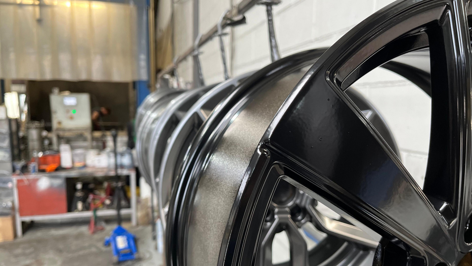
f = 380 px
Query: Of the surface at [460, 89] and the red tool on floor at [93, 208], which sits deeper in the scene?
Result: The red tool on floor at [93, 208]
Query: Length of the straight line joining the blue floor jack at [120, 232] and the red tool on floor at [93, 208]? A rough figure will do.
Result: Approximately 52 centimetres
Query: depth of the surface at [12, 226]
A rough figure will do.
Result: Approximately 352 centimetres
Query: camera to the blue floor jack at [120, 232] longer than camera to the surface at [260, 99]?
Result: Yes
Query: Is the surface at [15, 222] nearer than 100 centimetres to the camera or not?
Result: No
